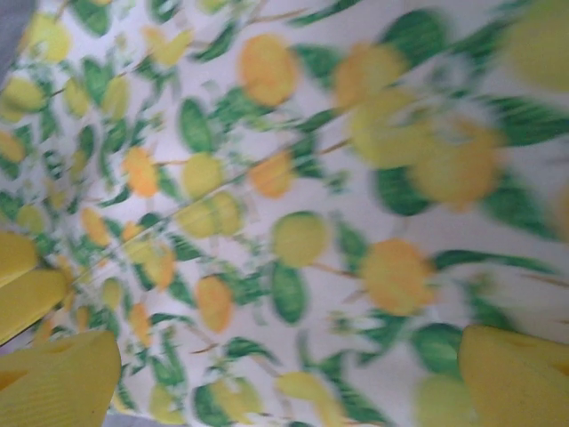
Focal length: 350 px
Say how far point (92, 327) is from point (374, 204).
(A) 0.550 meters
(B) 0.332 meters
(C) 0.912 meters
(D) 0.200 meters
D
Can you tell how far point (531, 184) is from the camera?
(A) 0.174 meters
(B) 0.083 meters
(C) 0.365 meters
B
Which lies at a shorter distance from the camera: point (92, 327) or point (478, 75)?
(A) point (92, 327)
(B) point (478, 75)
B
